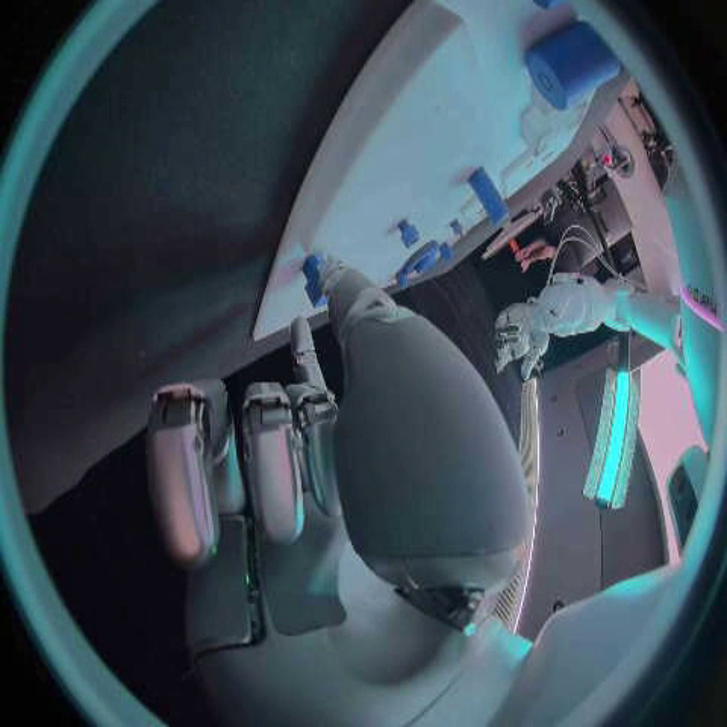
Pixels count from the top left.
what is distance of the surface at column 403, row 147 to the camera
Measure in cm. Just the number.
7.1
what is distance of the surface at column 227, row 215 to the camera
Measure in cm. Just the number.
7.3
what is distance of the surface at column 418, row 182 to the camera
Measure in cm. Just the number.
10.3
